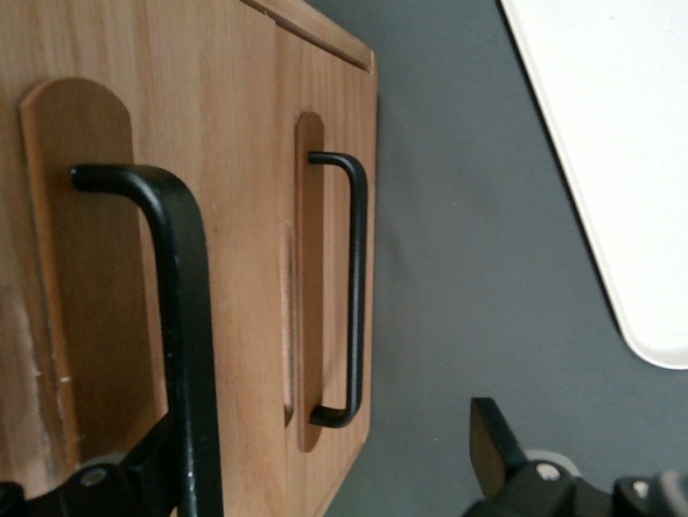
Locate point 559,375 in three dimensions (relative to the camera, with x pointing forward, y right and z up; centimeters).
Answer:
(35.2, 17.2, -9.3)

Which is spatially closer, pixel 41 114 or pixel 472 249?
pixel 41 114

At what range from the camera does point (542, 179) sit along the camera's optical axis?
32.7 centimetres

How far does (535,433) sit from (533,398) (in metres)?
0.032

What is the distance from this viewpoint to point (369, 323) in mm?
395

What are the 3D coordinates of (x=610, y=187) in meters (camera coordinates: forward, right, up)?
(0.311, 0.190, 0.051)

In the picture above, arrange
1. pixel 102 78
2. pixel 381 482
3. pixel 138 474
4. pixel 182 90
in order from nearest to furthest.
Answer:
pixel 138 474 < pixel 102 78 < pixel 182 90 < pixel 381 482

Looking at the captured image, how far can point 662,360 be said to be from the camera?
0.322 metres

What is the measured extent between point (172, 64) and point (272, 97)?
0.214ft

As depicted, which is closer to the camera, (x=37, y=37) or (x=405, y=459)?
(x=37, y=37)

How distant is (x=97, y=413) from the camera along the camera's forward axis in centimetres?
13.4

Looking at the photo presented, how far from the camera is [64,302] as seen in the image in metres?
0.123

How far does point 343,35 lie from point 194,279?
22.9cm

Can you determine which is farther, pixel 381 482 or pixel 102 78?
pixel 381 482

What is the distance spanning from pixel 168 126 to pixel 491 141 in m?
0.253

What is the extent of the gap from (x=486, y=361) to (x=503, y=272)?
3.06 inches

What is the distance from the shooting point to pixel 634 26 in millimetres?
286

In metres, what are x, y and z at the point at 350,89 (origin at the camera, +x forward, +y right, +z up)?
(0.305, 0.004, 0.116)

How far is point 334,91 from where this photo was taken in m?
0.280

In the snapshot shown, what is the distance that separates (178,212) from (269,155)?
0.109 metres

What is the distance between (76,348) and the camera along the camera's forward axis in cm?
12.7

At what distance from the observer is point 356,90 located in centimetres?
31.4

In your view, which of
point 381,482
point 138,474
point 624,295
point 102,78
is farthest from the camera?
point 381,482
